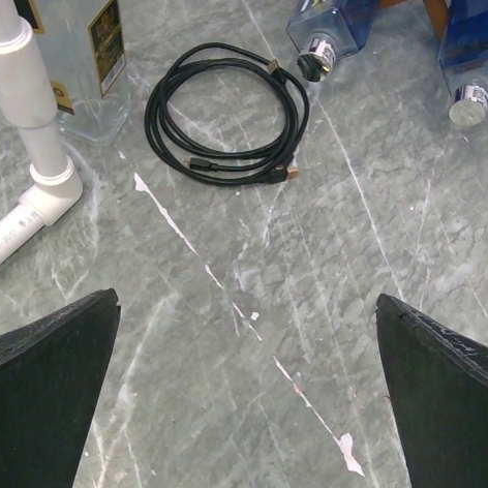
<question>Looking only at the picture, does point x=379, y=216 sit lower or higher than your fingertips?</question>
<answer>higher</answer>
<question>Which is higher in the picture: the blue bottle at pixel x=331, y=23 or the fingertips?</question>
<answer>the blue bottle at pixel x=331, y=23</answer>
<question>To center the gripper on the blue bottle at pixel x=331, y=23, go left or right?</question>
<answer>right</answer>
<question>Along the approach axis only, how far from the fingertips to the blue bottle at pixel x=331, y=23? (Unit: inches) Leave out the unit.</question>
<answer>13.7</answer>
